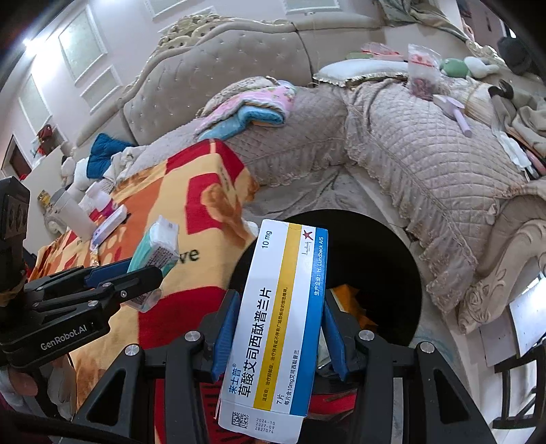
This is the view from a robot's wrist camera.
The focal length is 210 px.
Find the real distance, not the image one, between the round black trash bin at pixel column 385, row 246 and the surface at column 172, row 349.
224 mm
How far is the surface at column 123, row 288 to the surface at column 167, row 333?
90 mm
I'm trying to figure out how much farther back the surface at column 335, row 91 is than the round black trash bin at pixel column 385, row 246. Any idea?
701 mm
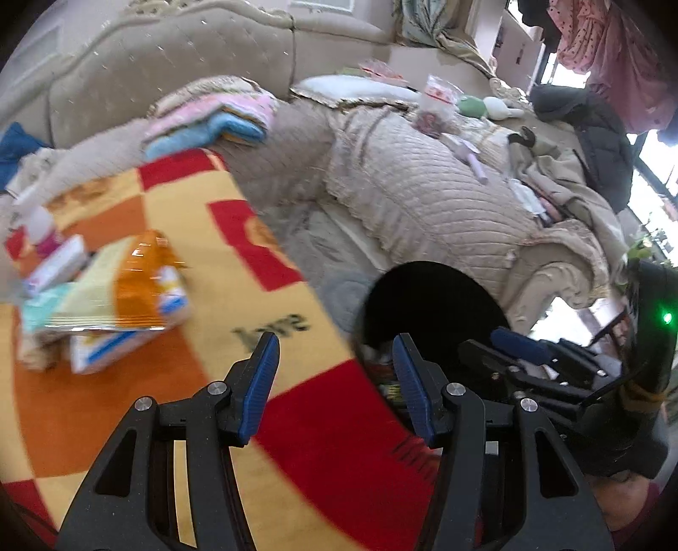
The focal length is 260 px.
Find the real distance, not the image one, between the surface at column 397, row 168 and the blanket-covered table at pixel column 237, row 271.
730 mm
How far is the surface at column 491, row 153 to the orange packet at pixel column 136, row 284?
1104 mm
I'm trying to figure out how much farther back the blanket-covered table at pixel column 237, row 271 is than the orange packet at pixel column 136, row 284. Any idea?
84 mm
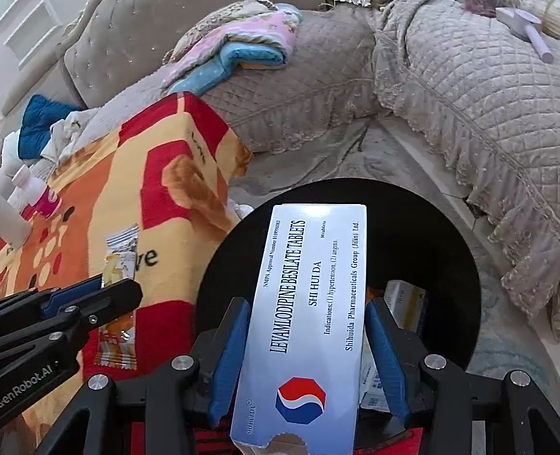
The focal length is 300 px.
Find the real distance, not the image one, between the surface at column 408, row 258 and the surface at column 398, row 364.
187 mm
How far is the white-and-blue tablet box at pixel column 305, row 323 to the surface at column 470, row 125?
647 mm
